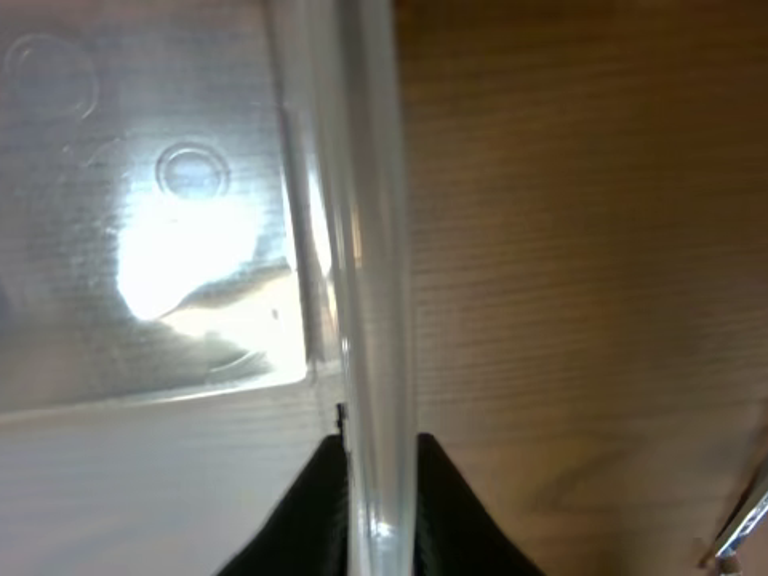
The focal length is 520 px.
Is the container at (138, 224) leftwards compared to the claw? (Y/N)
Y.
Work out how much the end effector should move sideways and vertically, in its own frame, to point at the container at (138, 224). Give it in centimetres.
7.0 to the left; 2.5 up
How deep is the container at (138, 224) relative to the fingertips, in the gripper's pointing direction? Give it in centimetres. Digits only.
7.2
